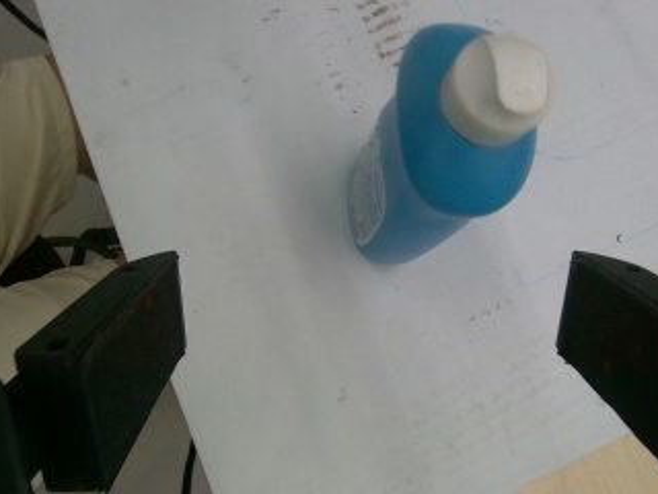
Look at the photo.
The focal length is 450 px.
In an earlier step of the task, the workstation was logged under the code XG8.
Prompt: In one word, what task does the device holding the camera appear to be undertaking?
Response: Grasping

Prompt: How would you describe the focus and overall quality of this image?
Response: Slightly soft and low in resolution

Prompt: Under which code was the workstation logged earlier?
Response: The code XG8

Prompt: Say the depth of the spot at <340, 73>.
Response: 0.332 m

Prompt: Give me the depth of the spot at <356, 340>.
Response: 0.303 m

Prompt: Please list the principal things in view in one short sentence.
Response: A blue bottle with a white cap, a marked white surface, two dark gripper jaws, black cables and part of a person in beige clothing are in view.

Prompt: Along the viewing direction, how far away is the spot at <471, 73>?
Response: 0.133 m

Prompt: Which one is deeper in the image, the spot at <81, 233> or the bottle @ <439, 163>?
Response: the spot at <81, 233>

